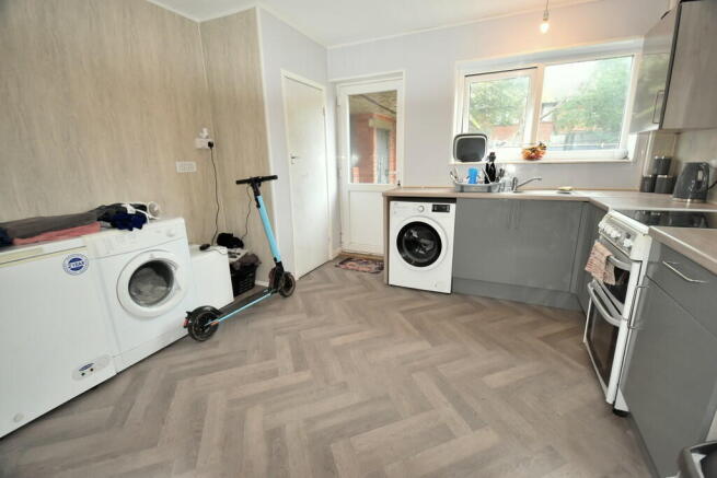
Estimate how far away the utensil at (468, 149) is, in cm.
310.4
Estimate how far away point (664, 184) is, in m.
2.431
